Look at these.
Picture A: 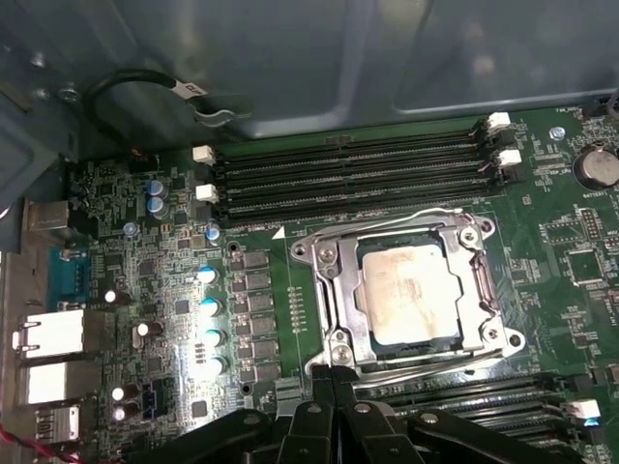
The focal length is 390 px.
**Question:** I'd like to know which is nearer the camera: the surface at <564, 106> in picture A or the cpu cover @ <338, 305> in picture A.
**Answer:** cpu cover @ <338, 305> in picture A

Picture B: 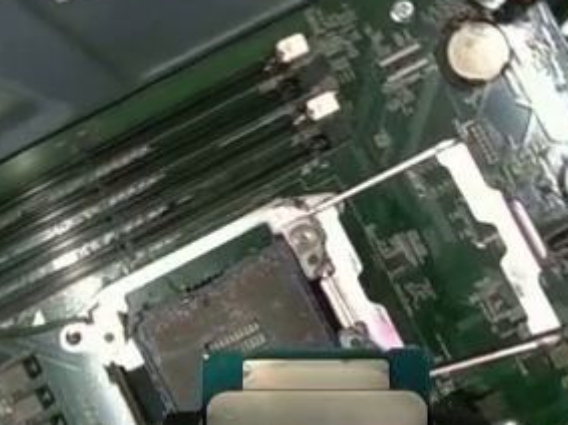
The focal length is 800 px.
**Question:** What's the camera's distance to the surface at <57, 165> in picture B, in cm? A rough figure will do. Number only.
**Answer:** 26

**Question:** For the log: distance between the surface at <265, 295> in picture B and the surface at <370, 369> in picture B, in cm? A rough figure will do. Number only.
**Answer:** 10

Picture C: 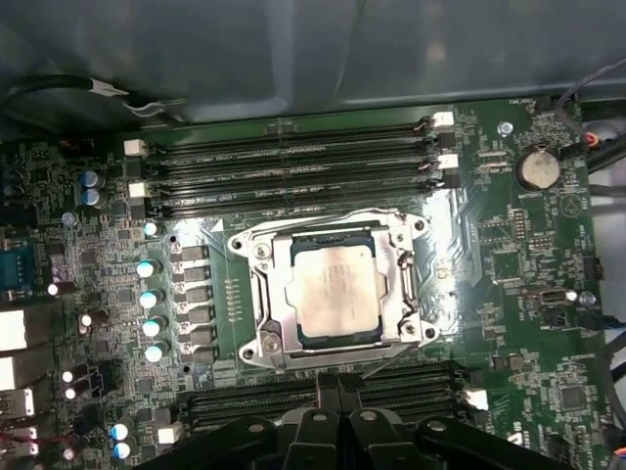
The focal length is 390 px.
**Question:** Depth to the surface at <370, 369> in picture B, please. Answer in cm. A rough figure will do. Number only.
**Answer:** 16

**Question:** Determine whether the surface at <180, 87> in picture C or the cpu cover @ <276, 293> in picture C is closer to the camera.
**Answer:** surface at <180, 87> in picture C

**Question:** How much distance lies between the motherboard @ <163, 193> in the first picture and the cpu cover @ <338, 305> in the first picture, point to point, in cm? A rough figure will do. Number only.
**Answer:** 10

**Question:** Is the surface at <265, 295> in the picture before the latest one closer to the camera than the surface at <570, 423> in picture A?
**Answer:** no

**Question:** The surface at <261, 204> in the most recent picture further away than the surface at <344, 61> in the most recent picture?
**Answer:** yes

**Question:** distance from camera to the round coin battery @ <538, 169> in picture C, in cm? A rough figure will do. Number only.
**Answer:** 20

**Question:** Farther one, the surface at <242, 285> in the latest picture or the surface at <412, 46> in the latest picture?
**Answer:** surface at <242, 285> in the latest picture

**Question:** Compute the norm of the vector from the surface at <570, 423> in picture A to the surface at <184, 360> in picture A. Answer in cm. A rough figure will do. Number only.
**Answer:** 17

